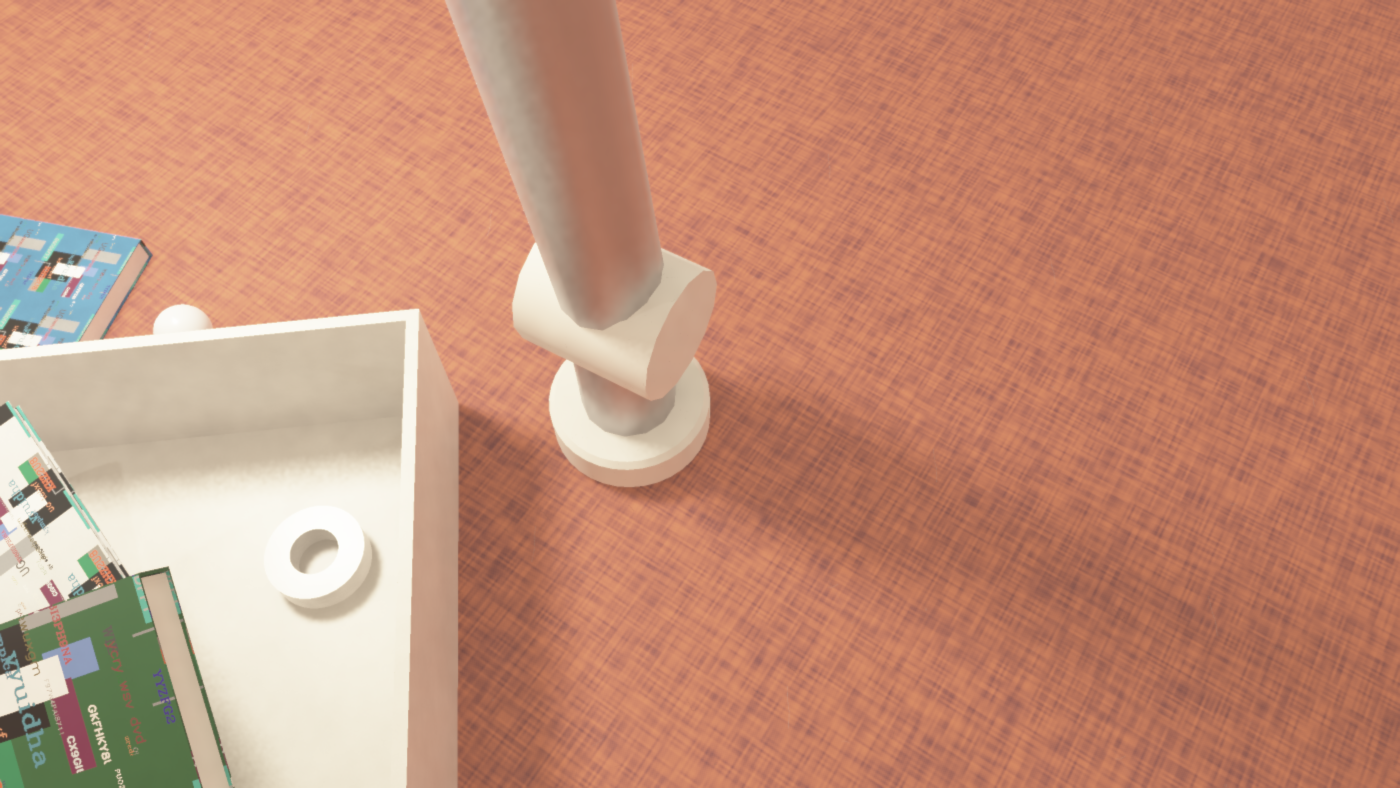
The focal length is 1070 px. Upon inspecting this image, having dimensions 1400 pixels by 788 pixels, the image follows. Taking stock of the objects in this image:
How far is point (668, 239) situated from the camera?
0.849 meters

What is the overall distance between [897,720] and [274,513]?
17.17 inches

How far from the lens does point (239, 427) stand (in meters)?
0.757

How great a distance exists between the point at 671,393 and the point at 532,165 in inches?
10.56

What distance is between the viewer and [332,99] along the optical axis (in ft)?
3.058

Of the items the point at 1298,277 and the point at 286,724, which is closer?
the point at 286,724

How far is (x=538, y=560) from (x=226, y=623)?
0.204 m

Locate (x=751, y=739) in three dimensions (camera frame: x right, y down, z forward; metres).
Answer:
(0.032, 0.212, 0.654)

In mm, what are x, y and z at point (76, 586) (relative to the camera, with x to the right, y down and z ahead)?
(-333, 103, 570)

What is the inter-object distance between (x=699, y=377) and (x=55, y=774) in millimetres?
432

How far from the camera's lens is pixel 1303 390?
0.772 meters

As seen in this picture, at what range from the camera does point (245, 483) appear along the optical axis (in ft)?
2.439

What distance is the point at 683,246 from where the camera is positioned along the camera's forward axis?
2.775ft

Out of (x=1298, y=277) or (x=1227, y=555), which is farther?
(x=1298, y=277)

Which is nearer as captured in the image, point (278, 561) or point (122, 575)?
point (122, 575)

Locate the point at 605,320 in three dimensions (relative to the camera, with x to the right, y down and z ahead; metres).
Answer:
(-0.053, -0.041, 0.595)

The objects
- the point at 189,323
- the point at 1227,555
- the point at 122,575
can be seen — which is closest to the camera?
the point at 122,575

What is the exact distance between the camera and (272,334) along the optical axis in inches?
26.23

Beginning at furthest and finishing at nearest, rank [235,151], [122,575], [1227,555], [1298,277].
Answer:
[235,151] > [1298,277] > [1227,555] > [122,575]

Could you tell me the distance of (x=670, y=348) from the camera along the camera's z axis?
2.045 ft

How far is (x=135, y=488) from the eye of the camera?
74.3 centimetres

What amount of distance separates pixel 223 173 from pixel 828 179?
0.503 metres

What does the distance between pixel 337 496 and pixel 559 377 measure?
173 mm
